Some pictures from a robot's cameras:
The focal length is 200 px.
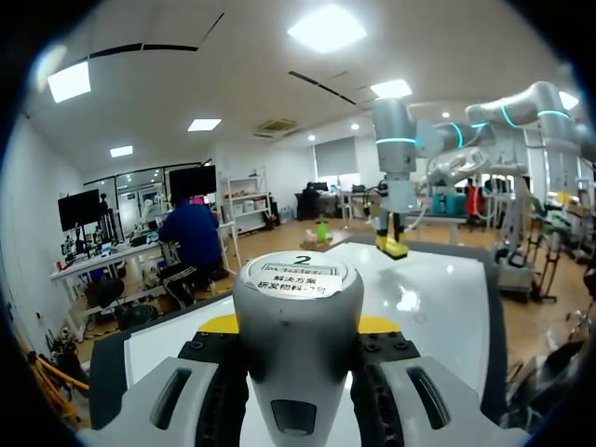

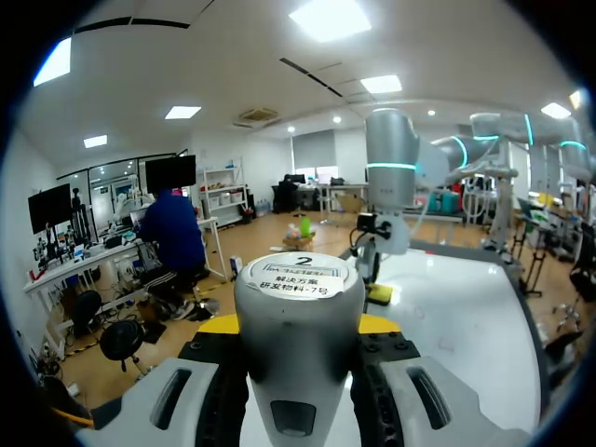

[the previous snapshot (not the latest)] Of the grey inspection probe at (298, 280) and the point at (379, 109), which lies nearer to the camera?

grey inspection probe at (298, 280)

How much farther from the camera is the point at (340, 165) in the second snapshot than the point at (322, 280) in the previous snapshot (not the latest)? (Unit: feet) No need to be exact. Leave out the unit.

17

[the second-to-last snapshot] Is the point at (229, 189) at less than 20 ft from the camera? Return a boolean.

true

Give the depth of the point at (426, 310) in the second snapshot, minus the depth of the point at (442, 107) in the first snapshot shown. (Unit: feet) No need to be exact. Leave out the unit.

-7

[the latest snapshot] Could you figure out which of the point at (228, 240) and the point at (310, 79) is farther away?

point at (228, 240)

